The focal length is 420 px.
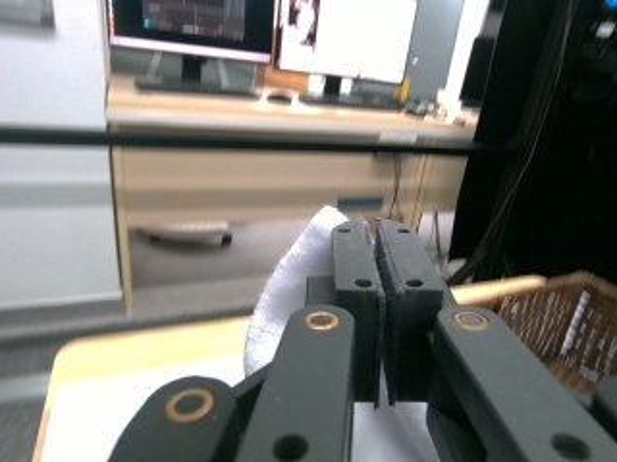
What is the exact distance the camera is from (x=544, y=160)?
1.53 meters

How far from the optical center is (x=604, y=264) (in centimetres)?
145.7

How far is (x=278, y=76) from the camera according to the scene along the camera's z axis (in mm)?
1911

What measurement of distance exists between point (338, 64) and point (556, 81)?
88.7 centimetres

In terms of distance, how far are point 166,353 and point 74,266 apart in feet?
3.68

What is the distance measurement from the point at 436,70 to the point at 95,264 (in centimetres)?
459.2

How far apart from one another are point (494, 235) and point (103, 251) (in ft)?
4.77

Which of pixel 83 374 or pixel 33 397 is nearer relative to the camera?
pixel 83 374

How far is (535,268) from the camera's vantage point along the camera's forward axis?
1.72m

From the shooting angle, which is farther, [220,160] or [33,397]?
[220,160]

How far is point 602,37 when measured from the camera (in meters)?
1.38

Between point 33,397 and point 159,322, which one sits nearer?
point 33,397

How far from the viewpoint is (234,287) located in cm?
177.4

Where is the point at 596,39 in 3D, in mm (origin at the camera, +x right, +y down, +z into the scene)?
(993, -661, 1388)

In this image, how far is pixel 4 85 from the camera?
1.18 meters

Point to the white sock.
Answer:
[290, 276]

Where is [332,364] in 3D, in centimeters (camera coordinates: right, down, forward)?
(0.4, 1.9, 6.1)

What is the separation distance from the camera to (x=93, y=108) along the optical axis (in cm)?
127.1
